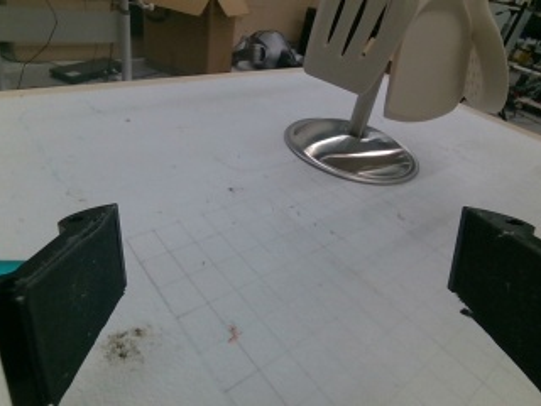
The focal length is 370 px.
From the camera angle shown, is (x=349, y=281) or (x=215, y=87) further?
(x=215, y=87)

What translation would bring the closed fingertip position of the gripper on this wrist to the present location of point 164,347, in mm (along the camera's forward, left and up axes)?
(67, 56, -65)

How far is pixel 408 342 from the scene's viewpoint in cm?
21.3

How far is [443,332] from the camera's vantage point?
22.4 centimetres

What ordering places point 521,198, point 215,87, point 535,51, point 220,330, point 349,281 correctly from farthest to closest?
point 535,51, point 215,87, point 521,198, point 349,281, point 220,330

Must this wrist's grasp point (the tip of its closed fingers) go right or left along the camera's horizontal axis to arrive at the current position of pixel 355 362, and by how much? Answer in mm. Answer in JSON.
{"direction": "right", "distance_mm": 41}

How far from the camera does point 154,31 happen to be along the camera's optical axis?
2288 millimetres

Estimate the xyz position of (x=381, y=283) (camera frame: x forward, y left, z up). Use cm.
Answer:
(24.9, -7.3, -5.4)

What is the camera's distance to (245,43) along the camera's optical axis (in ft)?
8.439

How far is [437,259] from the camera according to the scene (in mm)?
280

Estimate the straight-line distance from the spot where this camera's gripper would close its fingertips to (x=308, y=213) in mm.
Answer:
186

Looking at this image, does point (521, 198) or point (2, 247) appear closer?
point (2, 247)

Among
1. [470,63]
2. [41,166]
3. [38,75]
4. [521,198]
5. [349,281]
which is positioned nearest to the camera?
[349,281]

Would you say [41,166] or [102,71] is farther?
[102,71]

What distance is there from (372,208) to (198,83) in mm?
310

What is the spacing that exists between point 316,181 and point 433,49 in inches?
5.65

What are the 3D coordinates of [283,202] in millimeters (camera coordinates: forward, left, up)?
(305, -10, 1)

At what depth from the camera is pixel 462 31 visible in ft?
1.007

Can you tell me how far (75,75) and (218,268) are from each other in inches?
86.73

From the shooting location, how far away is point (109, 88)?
0.434m

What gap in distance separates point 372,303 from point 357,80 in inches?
6.61

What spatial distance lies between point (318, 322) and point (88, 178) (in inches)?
8.07

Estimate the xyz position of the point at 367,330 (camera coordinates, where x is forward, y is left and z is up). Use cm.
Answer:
(21.5, -5.6, -7.4)

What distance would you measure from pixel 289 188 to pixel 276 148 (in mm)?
76

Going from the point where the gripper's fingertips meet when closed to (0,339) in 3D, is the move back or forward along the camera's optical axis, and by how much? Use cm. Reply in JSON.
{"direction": "back", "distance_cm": 5.8}

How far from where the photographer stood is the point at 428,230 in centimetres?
30.8

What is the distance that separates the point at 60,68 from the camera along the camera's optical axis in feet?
6.742
